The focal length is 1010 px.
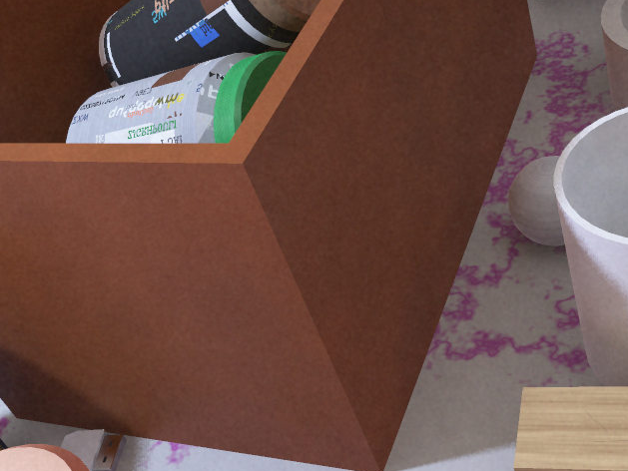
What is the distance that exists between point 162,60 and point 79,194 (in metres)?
0.15

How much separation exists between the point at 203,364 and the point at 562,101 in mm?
275

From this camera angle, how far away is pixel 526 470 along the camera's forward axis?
36.0 cm

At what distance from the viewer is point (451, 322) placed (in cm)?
46.9

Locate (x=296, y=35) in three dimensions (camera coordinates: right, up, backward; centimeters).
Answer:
(-0.8, 9.2, -46.2)

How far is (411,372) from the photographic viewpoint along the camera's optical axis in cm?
44.4

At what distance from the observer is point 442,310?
476 mm

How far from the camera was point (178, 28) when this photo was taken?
1.539 feet

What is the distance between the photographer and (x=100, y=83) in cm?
54.2

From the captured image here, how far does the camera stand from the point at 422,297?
1.484ft

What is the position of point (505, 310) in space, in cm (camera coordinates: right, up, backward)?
(8.9, -3.5, -46.4)

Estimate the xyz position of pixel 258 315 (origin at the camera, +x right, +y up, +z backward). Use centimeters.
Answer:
(-2.0, -2.9, -36.8)

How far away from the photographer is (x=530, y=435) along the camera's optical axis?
36.9cm

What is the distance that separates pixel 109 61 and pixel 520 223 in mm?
218

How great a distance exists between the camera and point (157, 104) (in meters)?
0.43
